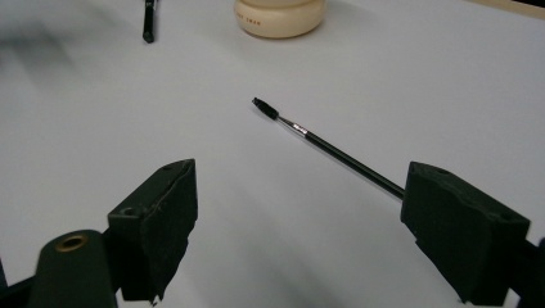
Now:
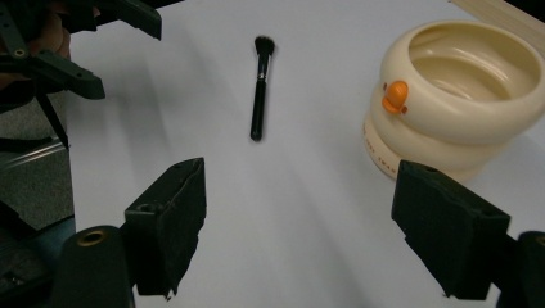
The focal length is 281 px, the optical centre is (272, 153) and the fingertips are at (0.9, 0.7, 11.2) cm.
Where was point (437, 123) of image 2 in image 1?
out of view
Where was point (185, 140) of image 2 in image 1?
[90, 60]
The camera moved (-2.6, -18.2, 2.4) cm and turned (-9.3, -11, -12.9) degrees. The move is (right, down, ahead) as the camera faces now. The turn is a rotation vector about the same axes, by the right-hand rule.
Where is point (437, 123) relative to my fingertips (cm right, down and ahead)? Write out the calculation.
Same point in image 1: out of view, so can't triangulate
Depth: about 16.8 cm
Right of the camera = (x - centre x) * depth / focal length = (437 - 272) * 16.8 / 281 = 9.9 cm
Down from the camera = (y - centre y) * depth / focal length = (123 - 153) * 16.8 / 281 = -1.8 cm
From the fingertips = (right, down, depth) - fingertips = (9.9, -1.8, 16.8) - (0.9, 0.7, 11.2) = (9.0, -2.5, 5.6) cm
If I closed now, would that point be between the fingertips? no
